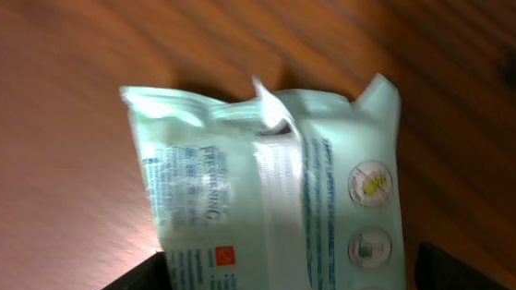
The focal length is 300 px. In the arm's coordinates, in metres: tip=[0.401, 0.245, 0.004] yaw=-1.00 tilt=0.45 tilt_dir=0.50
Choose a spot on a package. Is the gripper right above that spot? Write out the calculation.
Package: pixel (270, 167)
Where the gripper would land: (286, 274)
Error right in the picture ≈ -0.005 m
Error up in the picture ≈ 0.034 m
Picture right, in the arm's axes = (cos(yaw), sin(yaw)) = (cos(-1.00), sin(-1.00)) = (0.540, -0.841)
Picture up, in the arm's axes = (-sin(yaw), cos(yaw)) = (0.841, 0.540)
Move = error right × picture right + error up × picture up = -0.005 × (0.540, -0.841) + 0.034 × (0.841, 0.540) = (0.026, 0.023) m
Goal = tip + move = (0.401, 0.245) + (0.026, 0.023) = (0.427, 0.268) m
Distance to move = √(0.026² + 0.023²) = 0.035 m
Lined up (within 0.02 m)? 0.035 ≥ 0.02, so no
